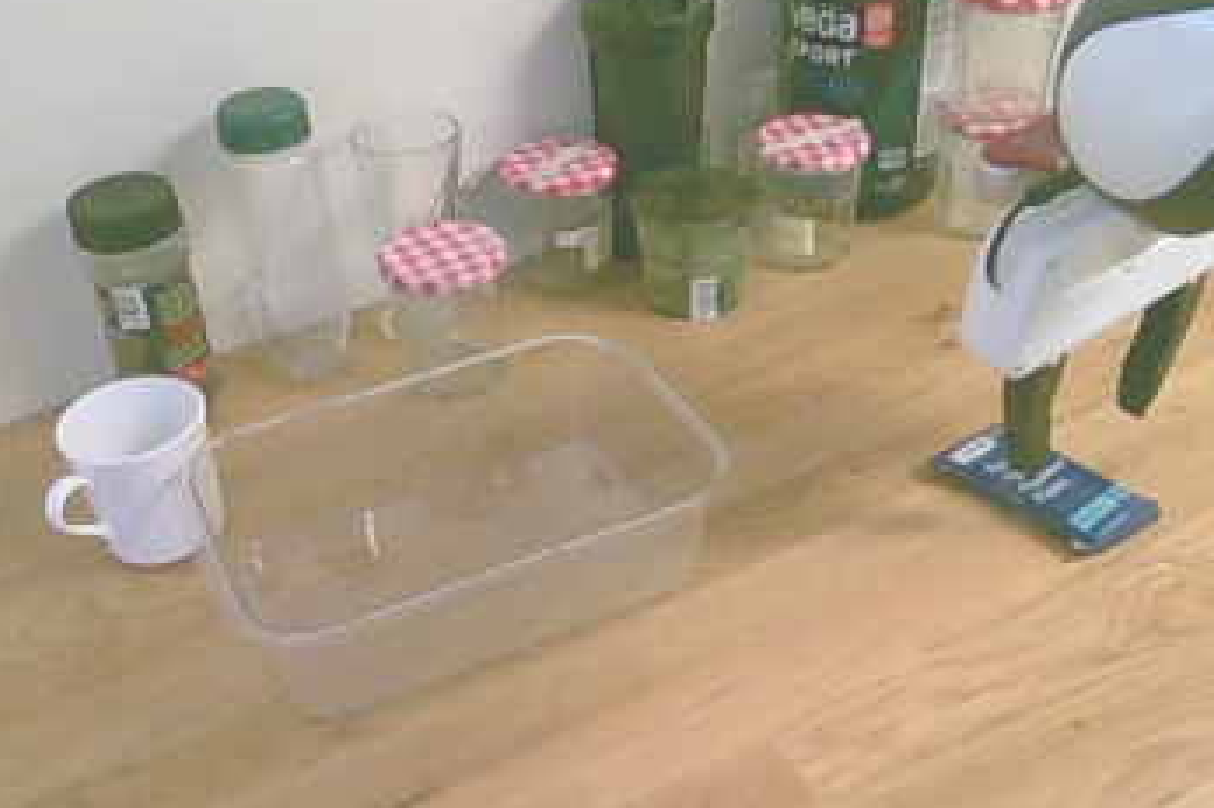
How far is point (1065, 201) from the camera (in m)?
0.624
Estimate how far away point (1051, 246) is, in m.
0.613
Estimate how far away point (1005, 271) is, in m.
0.625
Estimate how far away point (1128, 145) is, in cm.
48.4
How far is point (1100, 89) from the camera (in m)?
0.487
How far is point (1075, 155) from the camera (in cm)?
51.1
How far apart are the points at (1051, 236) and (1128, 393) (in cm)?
20.1
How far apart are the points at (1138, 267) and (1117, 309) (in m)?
0.022
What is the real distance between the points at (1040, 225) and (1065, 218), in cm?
1.3
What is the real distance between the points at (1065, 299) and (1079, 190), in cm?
5.1
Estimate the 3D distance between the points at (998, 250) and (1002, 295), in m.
0.025
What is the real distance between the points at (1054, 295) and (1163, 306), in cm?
13.2
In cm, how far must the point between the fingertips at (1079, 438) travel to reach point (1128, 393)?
4.2
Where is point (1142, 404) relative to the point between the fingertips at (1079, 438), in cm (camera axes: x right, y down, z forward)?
3.7, -2.0, 0.4
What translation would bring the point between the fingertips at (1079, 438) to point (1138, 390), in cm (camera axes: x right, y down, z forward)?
3.4, -2.7, 0.2
